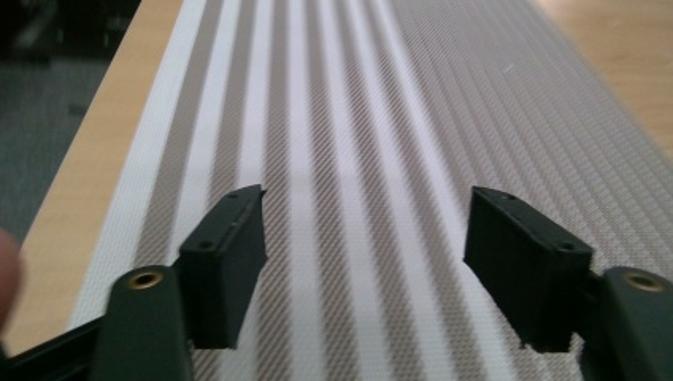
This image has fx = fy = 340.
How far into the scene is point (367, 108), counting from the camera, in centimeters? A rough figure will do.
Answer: around 19 centimeters
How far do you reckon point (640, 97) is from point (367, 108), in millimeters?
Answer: around 220 millimeters
